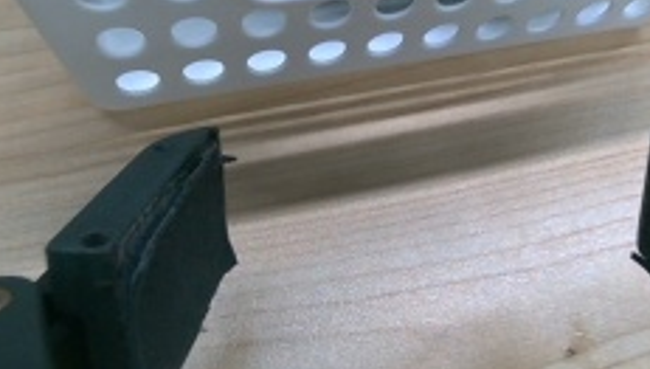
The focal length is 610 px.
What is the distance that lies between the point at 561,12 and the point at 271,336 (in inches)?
4.04

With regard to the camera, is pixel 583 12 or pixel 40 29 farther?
pixel 583 12

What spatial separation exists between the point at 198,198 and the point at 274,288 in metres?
0.050

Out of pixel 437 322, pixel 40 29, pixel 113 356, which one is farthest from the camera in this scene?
pixel 437 322

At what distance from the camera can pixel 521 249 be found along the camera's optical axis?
140 millimetres

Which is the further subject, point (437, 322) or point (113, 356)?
point (437, 322)

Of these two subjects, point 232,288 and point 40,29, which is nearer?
point 40,29

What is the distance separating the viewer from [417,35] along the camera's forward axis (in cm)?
14.1

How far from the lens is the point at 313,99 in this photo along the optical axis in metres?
0.156

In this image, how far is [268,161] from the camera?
148 millimetres

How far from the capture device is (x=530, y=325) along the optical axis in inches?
5.21

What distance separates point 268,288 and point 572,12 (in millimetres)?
99

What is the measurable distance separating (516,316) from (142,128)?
0.320 feet

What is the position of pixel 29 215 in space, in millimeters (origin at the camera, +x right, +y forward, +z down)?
(-65, 141, 6)

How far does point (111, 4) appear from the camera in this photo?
0.109 meters

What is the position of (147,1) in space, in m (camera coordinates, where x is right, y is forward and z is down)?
(-0.031, 0.109, -0.033)

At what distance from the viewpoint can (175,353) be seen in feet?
0.274

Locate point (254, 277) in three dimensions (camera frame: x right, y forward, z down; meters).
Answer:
(-0.015, 0.136, 0.020)

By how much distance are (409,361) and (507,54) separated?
87 mm

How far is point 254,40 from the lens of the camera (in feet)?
0.424

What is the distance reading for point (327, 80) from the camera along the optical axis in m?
0.158

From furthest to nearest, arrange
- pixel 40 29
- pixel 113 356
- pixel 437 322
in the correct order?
1. pixel 437 322
2. pixel 40 29
3. pixel 113 356
